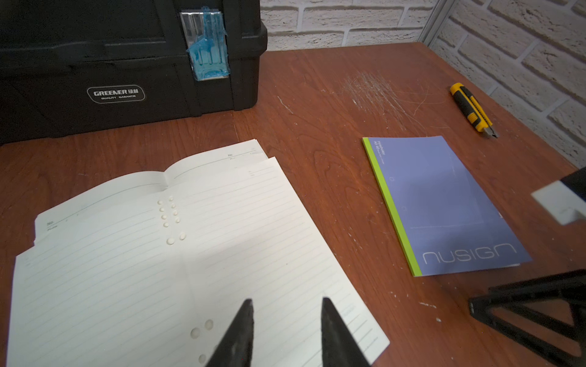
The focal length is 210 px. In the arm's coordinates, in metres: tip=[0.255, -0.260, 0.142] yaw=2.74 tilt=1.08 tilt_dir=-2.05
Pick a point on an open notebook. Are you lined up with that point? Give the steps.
Open notebook: pixel (127, 254)
Spot straight below the gripper: (271, 323)
Gap right in the picture ≈ -0.155 m
Gap up in the picture ≈ 0.058 m
Picture right, in the arm's axes = (cos(yaw), sin(yaw)) = (cos(2.74), sin(2.74)) = (-0.920, 0.391)
Picture up, in the arm's axes = (-sin(yaw), cos(yaw)) = (-0.391, -0.920)
Move = gap right · picture right + gap up · picture up = -0.155 · (-0.920, 0.391) + 0.058 · (-0.391, -0.920) = (0.120, -0.114) m
New position = tip + move = (0.255, -0.260) + (0.120, -0.114) = (0.375, -0.374) m
Distance to move = √(0.120² + (-0.114)²) = 0.166 m
Lined up (within 0.02 m)? 0.166 ≥ 0.02, so no
